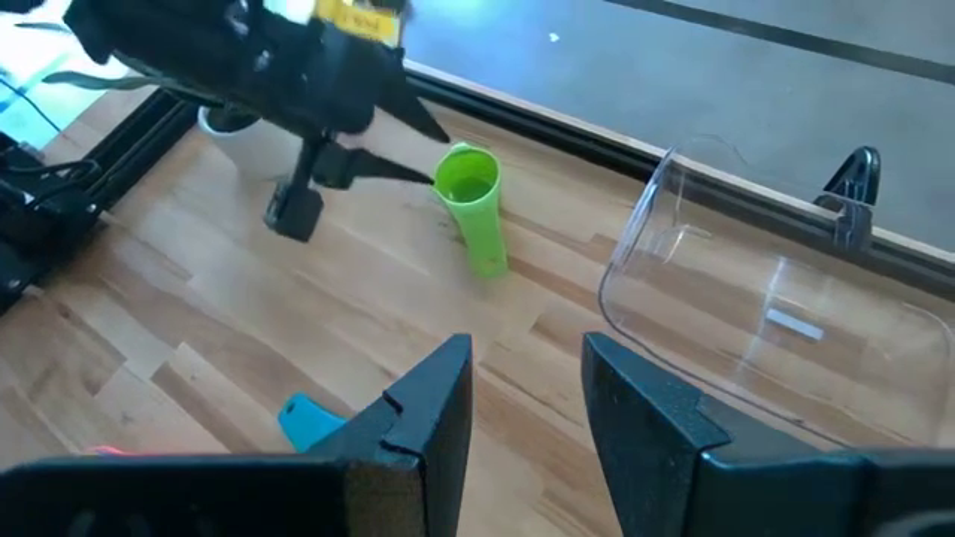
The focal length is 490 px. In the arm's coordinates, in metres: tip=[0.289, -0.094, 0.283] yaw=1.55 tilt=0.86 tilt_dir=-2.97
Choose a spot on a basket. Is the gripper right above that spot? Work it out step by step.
Basket: pixel (776, 321)
Going straight down, the gripper lands at: (582, 470)
Gap right in the picture ≈ 0.164 m
Gap up in the picture ≈ 0.109 m
Picture right, in the arm's axes = (cos(yaw), sin(yaw)) = (cos(1.55), sin(1.55)) = (0.021, 1.000)
Picture up, in the arm's axes = (-sin(yaw), cos(yaw)) = (-1.000, 0.021)
Move = gap right × picture right + gap up × picture up = 0.164 × (0.021, 1.000) + 0.109 × (-1.000, 0.021) = (-0.106, 0.166) m
Goal = tip + move = (0.289, -0.094) + (-0.106, 0.166) = (0.183, 0.072) m
Distance to move = √((-0.106)² + 0.166²) = 0.197 m
Lined up (within 0.02 m)? 0.197 ≥ 0.02, so no
